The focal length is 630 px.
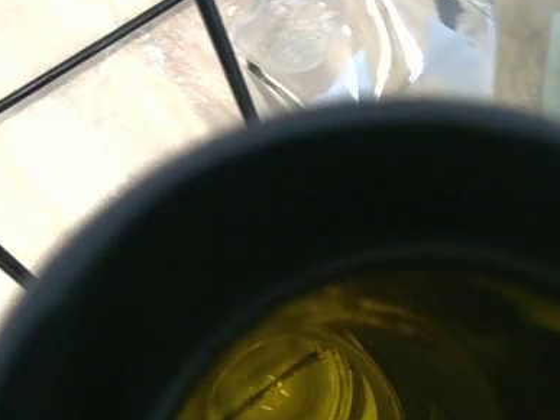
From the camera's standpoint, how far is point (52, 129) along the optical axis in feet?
1.042

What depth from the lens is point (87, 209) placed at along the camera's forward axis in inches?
12.62

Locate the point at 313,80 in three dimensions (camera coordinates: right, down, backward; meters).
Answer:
(0.010, -0.036, -0.177)

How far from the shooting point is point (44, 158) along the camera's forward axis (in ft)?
1.039

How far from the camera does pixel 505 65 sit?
22.0 centimetres

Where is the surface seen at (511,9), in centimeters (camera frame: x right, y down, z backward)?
(7.7, -6.7, -20.7)

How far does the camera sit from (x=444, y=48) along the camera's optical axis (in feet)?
0.576

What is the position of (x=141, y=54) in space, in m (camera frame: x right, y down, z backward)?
(-0.070, -0.079, -0.325)

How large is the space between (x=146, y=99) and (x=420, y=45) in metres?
0.188

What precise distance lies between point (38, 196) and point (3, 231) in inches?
0.92

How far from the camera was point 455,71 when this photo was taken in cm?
18.0

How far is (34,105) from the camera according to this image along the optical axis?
0.315m

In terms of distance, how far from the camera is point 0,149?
0.312 metres

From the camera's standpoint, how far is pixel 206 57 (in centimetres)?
33.1
